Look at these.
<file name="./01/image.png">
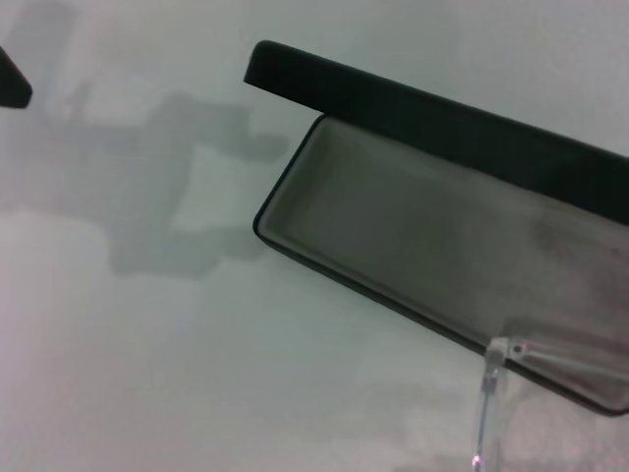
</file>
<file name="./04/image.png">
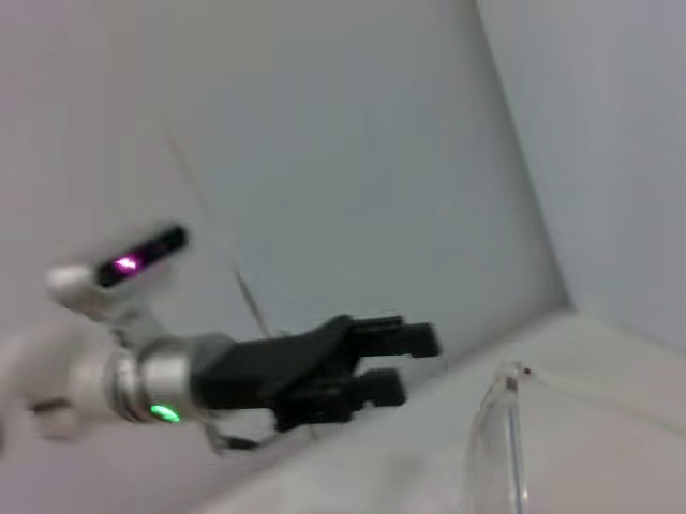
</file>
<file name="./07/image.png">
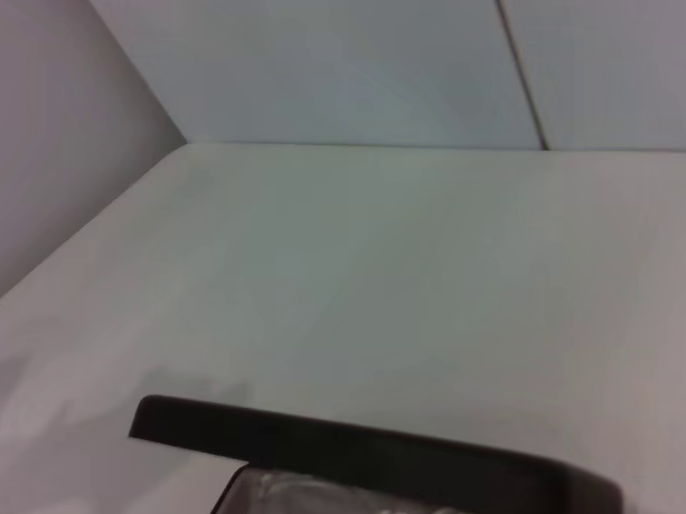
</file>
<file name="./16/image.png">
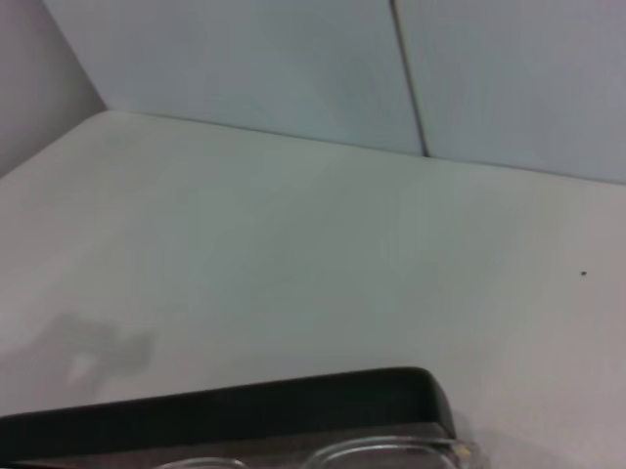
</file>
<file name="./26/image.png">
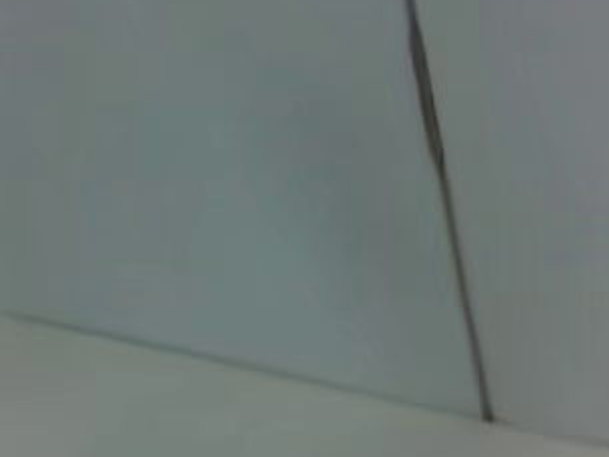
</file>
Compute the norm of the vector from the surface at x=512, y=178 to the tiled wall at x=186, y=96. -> 14.5 cm
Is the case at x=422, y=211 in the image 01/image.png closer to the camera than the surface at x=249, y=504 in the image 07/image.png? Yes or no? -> yes
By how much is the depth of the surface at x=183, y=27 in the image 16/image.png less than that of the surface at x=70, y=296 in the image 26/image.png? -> 16.0 cm
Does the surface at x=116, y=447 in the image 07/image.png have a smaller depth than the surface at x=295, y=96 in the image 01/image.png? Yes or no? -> no
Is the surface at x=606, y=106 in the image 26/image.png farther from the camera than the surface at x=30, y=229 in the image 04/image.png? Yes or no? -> no
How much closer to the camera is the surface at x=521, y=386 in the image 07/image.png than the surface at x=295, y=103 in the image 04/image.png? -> 39.1 cm
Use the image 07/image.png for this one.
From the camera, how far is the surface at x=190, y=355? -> 40.5 cm
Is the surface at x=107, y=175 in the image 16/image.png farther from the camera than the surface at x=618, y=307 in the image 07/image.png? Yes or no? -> yes
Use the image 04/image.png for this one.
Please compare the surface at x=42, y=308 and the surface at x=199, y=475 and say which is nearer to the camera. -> the surface at x=42, y=308
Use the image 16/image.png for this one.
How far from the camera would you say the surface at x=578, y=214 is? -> 31.9 cm
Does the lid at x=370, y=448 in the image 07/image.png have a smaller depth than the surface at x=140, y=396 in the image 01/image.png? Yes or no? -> yes
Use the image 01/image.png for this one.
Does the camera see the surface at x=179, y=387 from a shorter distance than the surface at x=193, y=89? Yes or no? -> yes
